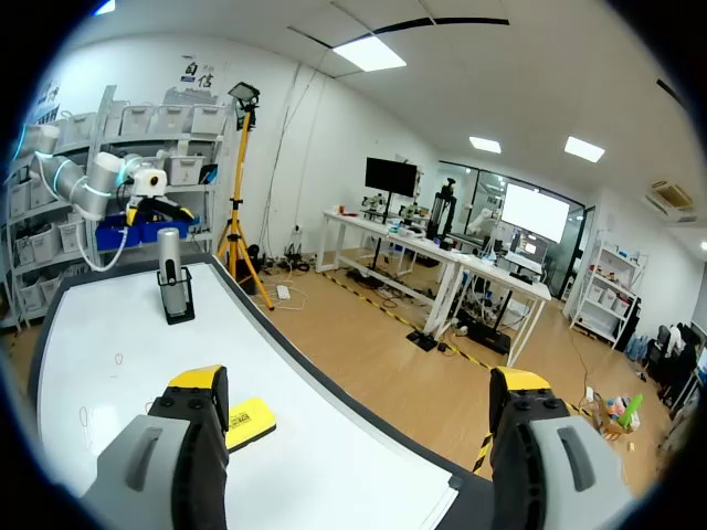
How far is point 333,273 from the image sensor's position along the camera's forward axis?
2.850 metres

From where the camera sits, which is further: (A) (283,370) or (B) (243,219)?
(B) (243,219)

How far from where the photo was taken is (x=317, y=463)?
216mm

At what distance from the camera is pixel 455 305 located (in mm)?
2346

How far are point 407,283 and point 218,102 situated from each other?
9.966 feet

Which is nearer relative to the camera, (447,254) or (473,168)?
(447,254)

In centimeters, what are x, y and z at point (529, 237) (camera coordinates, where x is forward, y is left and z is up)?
(163.5, -149.7, 28.3)

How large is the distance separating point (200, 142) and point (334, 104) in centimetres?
198.5

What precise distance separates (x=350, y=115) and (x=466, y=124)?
6.618ft

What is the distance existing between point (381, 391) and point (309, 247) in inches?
93.38

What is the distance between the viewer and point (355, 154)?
324.8cm

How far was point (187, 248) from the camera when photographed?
5.789ft

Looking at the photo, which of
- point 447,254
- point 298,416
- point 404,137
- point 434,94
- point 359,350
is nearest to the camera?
point 298,416

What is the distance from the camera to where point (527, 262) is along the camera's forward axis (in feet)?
5.220

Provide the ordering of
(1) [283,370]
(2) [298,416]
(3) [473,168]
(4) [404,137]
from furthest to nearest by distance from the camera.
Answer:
(3) [473,168] → (4) [404,137] → (1) [283,370] → (2) [298,416]

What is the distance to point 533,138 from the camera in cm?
253.9

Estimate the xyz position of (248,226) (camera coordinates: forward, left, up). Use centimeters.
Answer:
(241.4, 126.8, 49.3)

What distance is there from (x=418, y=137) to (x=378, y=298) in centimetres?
380.9

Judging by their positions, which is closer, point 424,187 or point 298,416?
point 298,416

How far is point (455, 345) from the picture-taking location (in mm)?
1861

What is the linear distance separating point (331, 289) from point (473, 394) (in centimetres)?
169.8

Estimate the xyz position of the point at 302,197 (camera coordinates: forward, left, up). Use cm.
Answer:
(285.0, 73.8, 94.5)

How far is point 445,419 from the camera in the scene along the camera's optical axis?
110.0 cm
